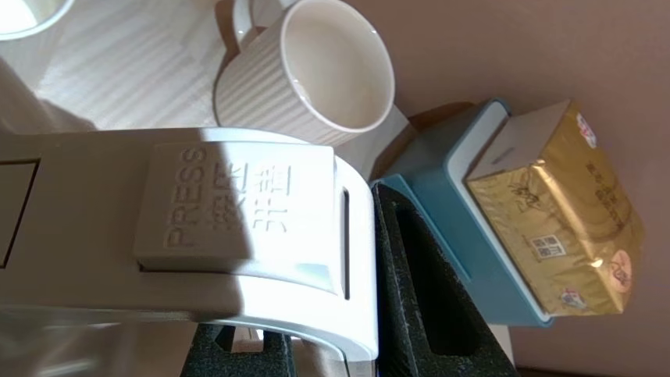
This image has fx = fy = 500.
Operator: Find a gold packet and give the pixel. Don't guess: give "skip" if it isn't shown.
Robot: [553, 208]
Operator: How far off is the point at [422, 28] from whoever took this picture?
Robot: 42.6 centimeters
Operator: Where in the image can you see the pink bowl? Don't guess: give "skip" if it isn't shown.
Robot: skip
Operator: What's the depth to the point at [592, 49]?
Robot: 38.0 centimeters
